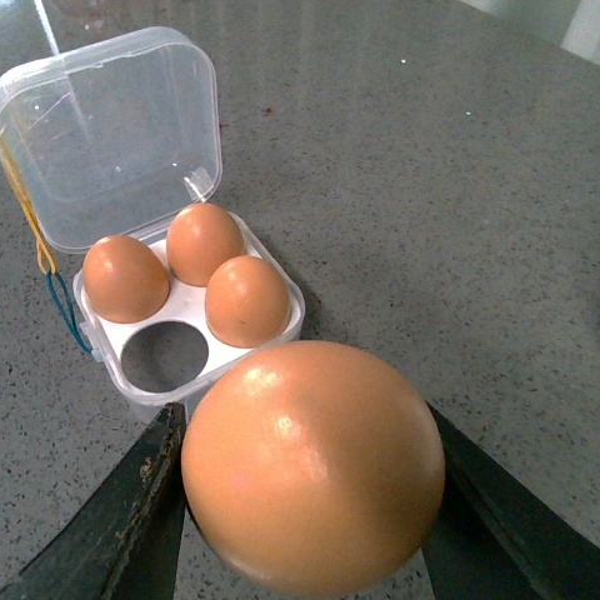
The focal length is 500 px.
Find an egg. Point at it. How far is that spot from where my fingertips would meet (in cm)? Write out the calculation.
Where the fingertips would meet: pixel (282, 418), depth ≈ 10.0 cm
Egg: pixel (311, 468), depth ≈ 6.8 cm
Ahead = object depth - fingertip depth = 6.8 - 10.0 = -3.2 cm
Right of the fingertips ≈ 0.2 cm
Down from the fingertips ≈ 0.0 cm
Total distance = sqrt(ahead^2 + right^2 + down^2) = sqrt((-3.2)^2 + 0.2^2 + 0.0^2) = 3.2 cm
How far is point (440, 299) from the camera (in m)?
0.286
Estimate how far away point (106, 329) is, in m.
0.244
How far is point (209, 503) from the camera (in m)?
0.074
